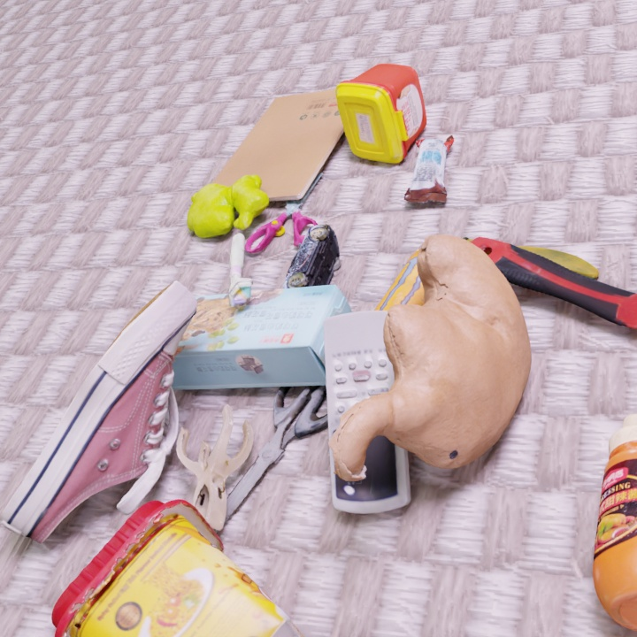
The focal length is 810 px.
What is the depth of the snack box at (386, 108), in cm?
88.5
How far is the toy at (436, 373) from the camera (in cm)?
58.0
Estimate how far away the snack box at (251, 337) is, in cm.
71.2
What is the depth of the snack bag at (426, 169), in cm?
84.5
